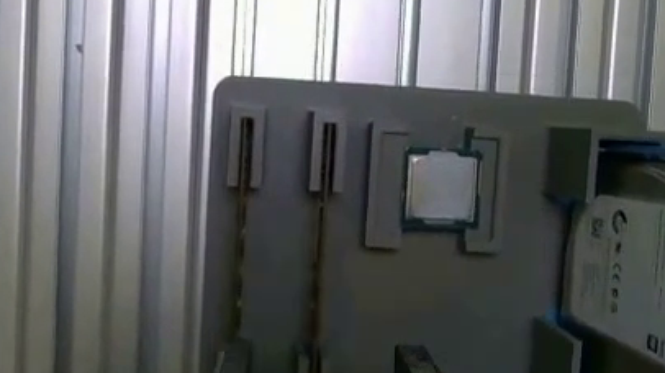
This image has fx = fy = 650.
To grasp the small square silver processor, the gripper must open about 0.033 m.
